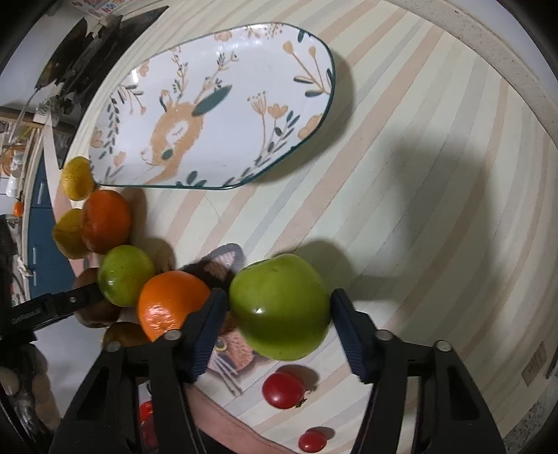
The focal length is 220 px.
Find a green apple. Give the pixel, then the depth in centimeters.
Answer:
(281, 306), 9.4 centimeters

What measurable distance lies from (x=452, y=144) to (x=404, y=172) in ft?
0.179

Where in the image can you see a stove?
[90, 47]

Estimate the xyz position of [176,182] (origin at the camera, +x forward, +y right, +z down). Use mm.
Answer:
(136, -70, -39)

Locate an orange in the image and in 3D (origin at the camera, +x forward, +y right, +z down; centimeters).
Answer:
[167,304], at (11.9, -6.9, 4.2)

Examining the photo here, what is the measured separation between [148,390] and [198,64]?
335 mm

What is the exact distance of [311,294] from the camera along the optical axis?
9.9cm

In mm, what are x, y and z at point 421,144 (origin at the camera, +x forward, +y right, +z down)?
(118, 103, -67)

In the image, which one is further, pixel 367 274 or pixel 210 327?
pixel 367 274

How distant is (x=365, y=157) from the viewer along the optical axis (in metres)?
0.130

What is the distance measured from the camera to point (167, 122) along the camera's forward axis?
163 mm

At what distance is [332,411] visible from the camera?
13.8 cm

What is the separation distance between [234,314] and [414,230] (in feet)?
0.403

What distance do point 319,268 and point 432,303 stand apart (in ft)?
0.294

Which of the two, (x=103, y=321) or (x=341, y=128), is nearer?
(x=341, y=128)

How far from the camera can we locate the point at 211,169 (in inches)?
5.49

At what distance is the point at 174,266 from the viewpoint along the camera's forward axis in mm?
170

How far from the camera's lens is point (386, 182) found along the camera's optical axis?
0.127 m

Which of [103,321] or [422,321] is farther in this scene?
[103,321]

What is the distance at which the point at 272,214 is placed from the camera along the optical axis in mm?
147

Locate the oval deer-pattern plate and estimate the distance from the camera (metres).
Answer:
(216, 104), 0.149 metres
